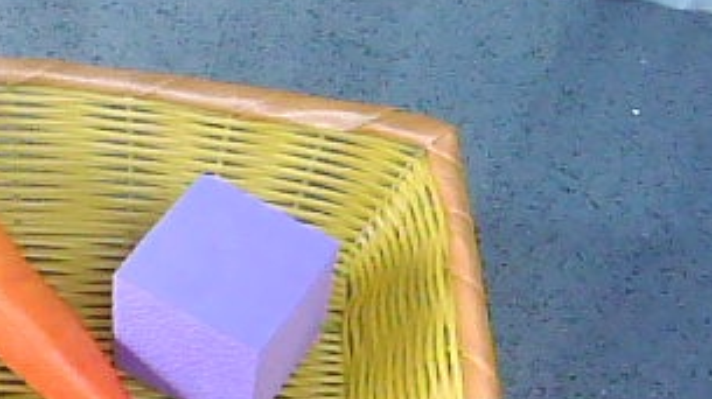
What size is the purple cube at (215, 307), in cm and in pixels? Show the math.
True size ≈ 7.9 cm
Endpoints: (170, 393), (270, 206)
Size in the image = √((270 − 170)² + (393 − 206)²) = 212 px
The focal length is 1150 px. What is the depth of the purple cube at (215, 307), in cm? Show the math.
Distance from the camera = focal length × true size / size in the image = 1150 × 7.9 / 212 = 42.9 cm
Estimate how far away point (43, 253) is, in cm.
45.7
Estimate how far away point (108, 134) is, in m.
0.454
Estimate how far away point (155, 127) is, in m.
0.454
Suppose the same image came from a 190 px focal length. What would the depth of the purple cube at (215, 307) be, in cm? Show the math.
Distance from the camera = focal length × true size / size in the image = 190 × 7.9 / 212 = 7.1 cm
